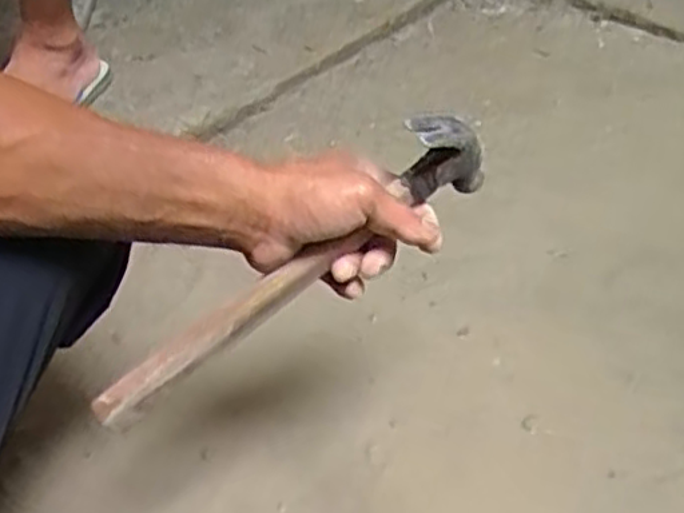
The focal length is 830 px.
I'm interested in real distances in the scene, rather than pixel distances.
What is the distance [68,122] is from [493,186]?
26.67 inches

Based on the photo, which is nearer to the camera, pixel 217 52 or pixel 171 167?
pixel 171 167

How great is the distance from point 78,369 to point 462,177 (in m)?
0.490

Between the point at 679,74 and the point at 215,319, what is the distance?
95.7 centimetres

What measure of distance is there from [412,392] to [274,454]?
148mm

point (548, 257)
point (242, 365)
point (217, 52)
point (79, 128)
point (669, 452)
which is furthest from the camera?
point (217, 52)

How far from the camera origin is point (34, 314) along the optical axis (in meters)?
0.534

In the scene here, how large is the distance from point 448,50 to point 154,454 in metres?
0.833

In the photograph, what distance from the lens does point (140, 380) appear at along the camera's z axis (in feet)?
1.822

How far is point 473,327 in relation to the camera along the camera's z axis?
0.895 meters

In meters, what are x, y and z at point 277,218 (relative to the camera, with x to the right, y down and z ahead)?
(-0.041, -0.024, 0.526)

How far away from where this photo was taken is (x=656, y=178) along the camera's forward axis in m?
1.050

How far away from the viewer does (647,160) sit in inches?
42.38

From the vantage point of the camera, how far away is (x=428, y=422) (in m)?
0.795

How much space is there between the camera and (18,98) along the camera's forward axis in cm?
48.8

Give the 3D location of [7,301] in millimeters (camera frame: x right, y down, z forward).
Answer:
(-214, 29, 526)

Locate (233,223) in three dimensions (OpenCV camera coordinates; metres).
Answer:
(-0.070, -0.021, 0.532)

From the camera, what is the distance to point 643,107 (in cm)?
117.8

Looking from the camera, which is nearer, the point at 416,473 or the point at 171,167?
the point at 171,167

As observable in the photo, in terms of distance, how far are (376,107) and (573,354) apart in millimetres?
539

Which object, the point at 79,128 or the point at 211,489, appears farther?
the point at 211,489

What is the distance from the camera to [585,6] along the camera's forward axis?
137.5 cm

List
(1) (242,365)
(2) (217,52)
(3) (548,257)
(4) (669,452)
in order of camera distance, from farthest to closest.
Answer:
(2) (217,52) > (3) (548,257) > (1) (242,365) > (4) (669,452)
